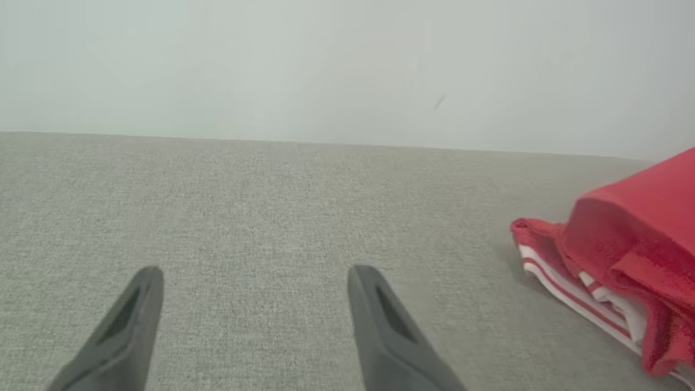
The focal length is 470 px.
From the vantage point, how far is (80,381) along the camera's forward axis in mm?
63

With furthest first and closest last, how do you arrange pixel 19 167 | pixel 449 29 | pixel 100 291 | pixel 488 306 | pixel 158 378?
pixel 449 29
pixel 19 167
pixel 488 306
pixel 100 291
pixel 158 378

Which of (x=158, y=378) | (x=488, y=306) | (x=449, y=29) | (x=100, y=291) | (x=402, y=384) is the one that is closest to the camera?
(x=402, y=384)

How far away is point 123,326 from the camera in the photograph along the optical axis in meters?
0.078

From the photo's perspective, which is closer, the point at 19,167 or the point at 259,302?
the point at 259,302

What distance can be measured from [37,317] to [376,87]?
1.550 feet

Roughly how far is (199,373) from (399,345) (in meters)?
0.118

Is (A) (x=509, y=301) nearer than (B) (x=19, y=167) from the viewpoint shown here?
Yes

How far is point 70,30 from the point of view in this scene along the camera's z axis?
47.6cm

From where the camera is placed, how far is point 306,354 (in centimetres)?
18.9

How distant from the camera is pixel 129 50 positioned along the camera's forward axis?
499mm

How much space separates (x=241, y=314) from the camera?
0.660 feet

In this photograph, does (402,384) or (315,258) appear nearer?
(402,384)

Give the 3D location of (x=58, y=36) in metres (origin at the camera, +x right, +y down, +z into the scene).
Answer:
(-0.313, -0.178, 0.474)

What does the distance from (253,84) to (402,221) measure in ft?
1.053

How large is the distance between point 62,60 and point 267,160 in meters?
0.308

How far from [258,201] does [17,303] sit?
0.153 meters

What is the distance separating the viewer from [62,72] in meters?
0.488

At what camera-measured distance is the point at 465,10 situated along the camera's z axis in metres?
0.570

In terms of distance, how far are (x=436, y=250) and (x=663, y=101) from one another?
1.786 ft

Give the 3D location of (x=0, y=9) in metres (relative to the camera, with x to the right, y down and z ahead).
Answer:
(-0.365, -0.204, 0.449)

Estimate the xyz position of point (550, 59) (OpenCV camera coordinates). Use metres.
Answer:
(0.231, -0.154, 0.617)

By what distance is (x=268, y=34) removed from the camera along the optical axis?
52.9 centimetres
